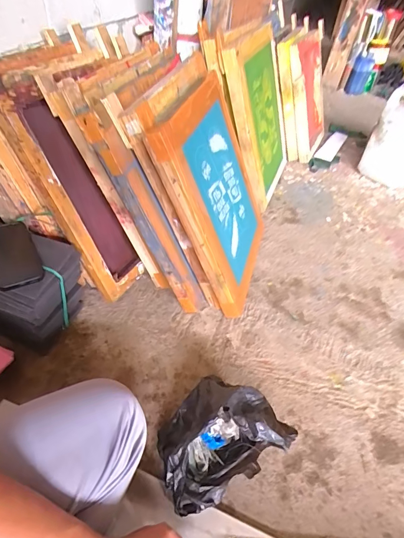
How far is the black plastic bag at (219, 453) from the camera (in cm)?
58.2
